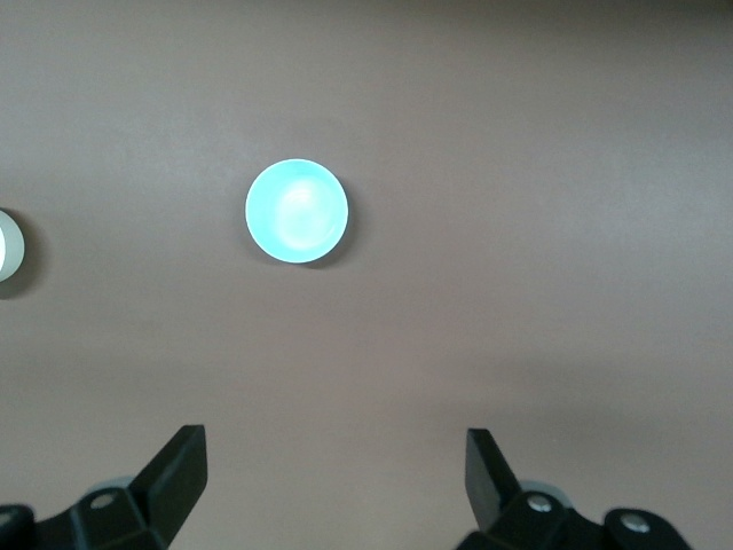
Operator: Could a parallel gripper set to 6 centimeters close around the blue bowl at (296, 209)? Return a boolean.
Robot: false
